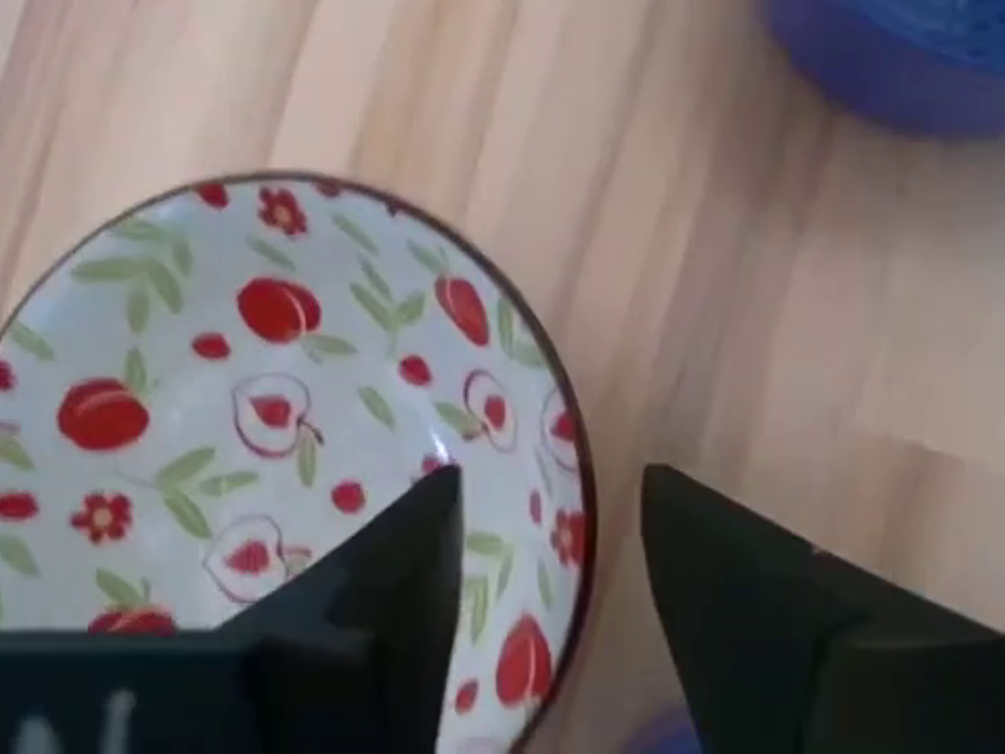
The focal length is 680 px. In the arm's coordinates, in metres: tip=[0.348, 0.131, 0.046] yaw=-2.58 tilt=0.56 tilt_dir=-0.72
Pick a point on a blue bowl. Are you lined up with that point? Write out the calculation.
Blue bowl: pixel (993, 42)
Going straight down, the gripper lands at: (578, 506)
Offset right in the picture ≈ 0.100 m
Offset up in the picture ≈ 0.107 m
Picture right, in the arm's axes = (cos(yaw), sin(yaw)) = (cos(-2.58), sin(-2.58)) = (-0.846, -0.533)
Picture up, in the arm's axes = (-sin(yaw), cos(yaw)) = (0.533, -0.846)
Move = offset right · picture right + offset up · picture up = 0.100 · (-0.846, -0.533) + 0.107 · (0.533, -0.846) = (-0.028, -0.144) m
New position = tip + move = (0.348, 0.131) + (-0.028, -0.144) = (0.320, -0.013) m
Distance to move = √((-0.028)² + (-0.144)²) = 0.147 m
Lined up (within 0.02 m)? 0.147 ≥ 0.02, so no
